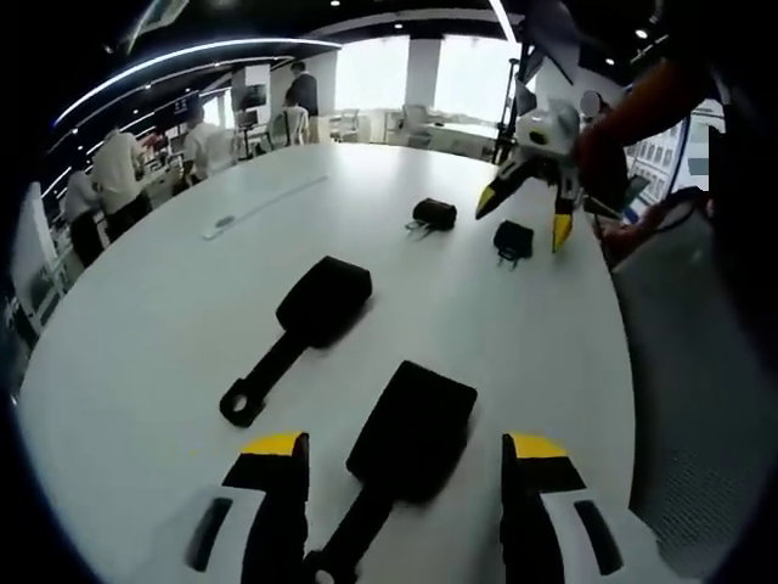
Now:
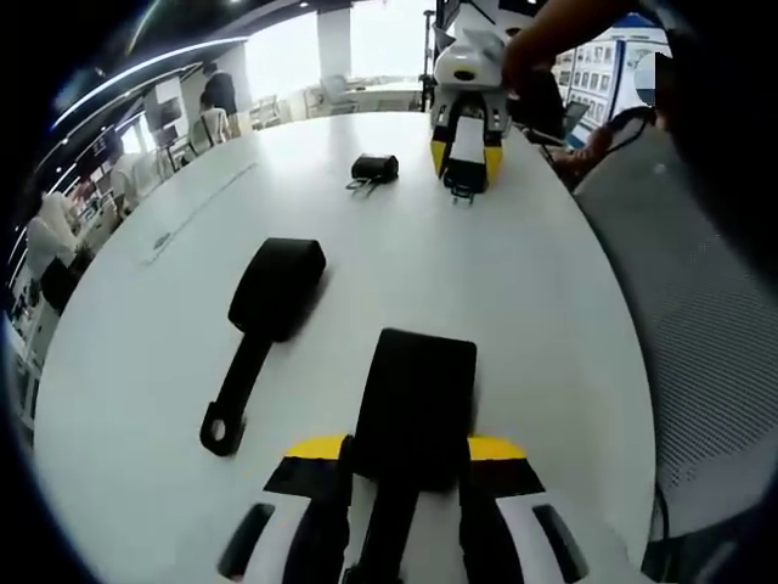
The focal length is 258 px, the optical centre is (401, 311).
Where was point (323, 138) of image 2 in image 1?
[394, 168]
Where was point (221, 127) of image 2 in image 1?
[301, 126]
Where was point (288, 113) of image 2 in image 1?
[367, 130]
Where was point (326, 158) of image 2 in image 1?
[392, 190]
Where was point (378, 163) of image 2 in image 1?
[439, 210]
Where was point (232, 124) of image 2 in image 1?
[312, 127]
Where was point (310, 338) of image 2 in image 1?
[343, 352]
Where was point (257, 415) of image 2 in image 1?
[277, 401]
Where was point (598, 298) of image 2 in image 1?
[607, 377]
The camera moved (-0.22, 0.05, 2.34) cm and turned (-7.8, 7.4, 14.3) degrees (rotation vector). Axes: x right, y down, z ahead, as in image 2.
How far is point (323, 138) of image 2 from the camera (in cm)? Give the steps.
In image 1: (394, 168)
Lens distortion: too large to triangulate
Depth ≈ 43.2 cm
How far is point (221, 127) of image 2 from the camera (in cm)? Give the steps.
In image 1: (301, 126)
Lens distortion: too large to triangulate
Depth ≈ 168.3 cm
